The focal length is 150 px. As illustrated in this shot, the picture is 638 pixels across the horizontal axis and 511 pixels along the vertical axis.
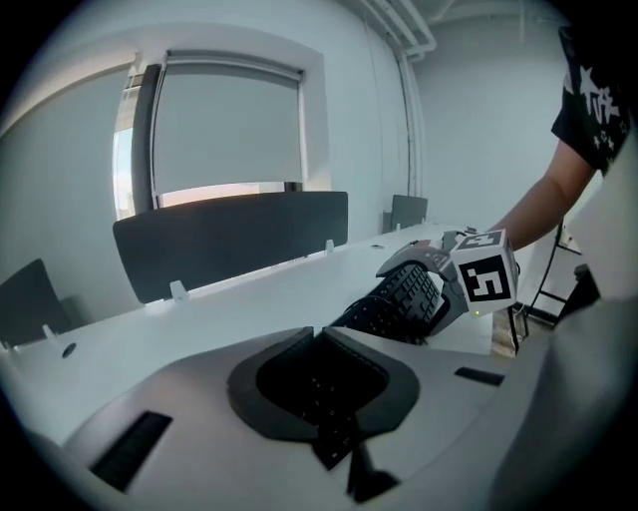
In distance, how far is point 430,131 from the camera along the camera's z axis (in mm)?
1079

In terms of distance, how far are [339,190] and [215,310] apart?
0.67m

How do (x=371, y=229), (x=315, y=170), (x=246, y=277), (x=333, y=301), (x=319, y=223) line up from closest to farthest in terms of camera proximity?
(x=333, y=301) → (x=246, y=277) → (x=319, y=223) → (x=315, y=170) → (x=371, y=229)

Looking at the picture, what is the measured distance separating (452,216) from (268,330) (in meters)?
1.84

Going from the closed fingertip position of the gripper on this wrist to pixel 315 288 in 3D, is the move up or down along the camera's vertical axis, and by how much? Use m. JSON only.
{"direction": "down", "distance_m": 0.036}

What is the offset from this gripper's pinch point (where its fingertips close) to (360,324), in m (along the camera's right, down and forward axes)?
(0.041, 0.030, 0.054)

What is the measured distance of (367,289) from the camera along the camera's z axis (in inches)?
14.34

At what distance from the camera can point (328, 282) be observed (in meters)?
0.41

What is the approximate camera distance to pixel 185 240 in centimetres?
30.7

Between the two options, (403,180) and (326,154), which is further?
(403,180)

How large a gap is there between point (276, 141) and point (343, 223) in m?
0.52

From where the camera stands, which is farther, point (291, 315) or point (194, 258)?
point (194, 258)

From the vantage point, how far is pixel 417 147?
41.83 inches

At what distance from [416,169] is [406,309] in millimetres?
1486

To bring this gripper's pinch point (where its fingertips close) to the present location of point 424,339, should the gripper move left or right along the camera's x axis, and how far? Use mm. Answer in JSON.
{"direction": "right", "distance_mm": 170}

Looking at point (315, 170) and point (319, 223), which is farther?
point (315, 170)

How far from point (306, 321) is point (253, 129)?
2.588 feet

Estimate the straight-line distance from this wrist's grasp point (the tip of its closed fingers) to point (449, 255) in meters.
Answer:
0.16

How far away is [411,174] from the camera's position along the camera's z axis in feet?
3.87

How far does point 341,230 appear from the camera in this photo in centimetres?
63.7

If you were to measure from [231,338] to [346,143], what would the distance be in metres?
0.86

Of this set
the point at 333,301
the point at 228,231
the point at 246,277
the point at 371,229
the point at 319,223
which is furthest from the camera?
the point at 371,229

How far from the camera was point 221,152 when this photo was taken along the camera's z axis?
19.26 inches

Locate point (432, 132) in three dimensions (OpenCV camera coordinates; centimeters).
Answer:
(116.6, -125.3, 106.8)

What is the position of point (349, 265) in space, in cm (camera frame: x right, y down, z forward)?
(10.5, 4.0, 50.3)

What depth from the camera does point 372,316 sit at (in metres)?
0.18

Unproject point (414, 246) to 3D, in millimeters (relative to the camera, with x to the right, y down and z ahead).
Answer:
(145, -12, 206)
